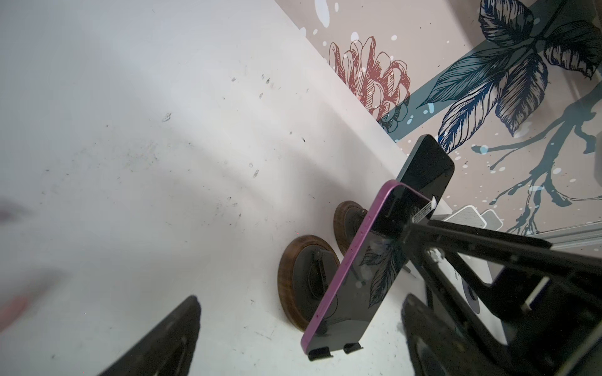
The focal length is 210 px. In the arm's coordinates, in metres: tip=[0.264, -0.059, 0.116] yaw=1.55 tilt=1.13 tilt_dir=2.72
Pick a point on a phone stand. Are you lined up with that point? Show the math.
Phone stand: pixel (294, 283)
Spot straight below the gripper: (210, 310)
Error right in the image ~ 0.075 m
Error up in the image ~ 0.022 m
Image right, in the arm's axes = (cos(yaw), sin(yaw)) = (cos(1.55), sin(1.55)) = (0.021, 1.000)
Image up, in the arm's axes = (-sin(yaw), cos(yaw)) = (-1.000, 0.021)
Move = error right * image right + error up * image up = 0.075 * (0.021, 1.000) + 0.022 * (-1.000, 0.021) = (-0.020, 0.075) m
New position = tip + move = (0.264, -0.059) + (-0.020, 0.075) = (0.244, 0.016) m
Length of the move = sqrt((-0.020)**2 + 0.075**2) = 0.078 m
Lined up (within 0.02 m)? 0.078 >= 0.02, so no
